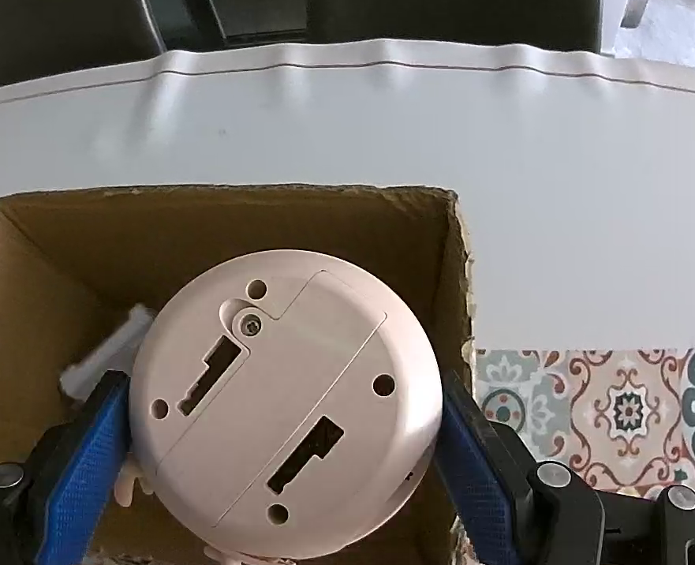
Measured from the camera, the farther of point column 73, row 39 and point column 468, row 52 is point column 73, row 39.
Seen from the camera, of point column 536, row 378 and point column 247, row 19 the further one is point column 247, row 19.
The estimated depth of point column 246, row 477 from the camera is 9.1 centimetres.
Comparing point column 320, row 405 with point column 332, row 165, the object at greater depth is point column 332, row 165.
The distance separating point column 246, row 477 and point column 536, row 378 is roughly 25.3 centimetres.
